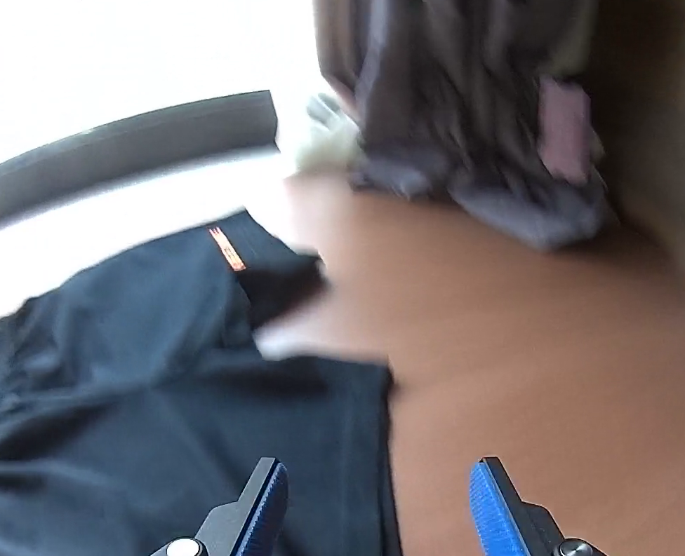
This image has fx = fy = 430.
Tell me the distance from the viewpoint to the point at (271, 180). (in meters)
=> 0.586 m
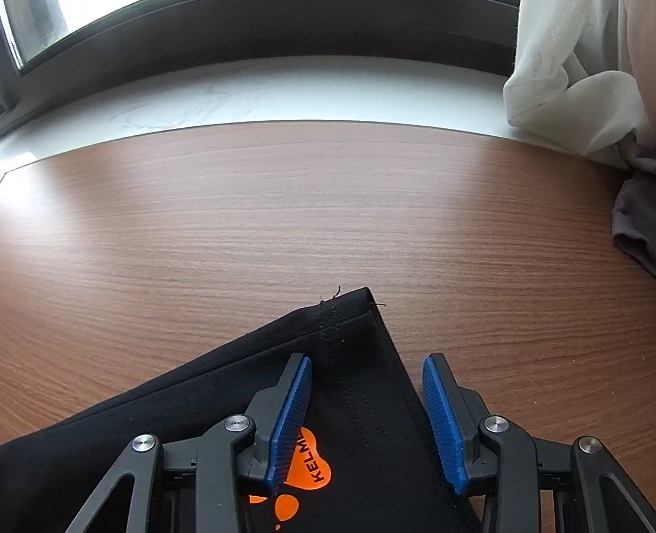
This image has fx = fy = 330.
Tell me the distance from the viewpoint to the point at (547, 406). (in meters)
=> 0.110 m
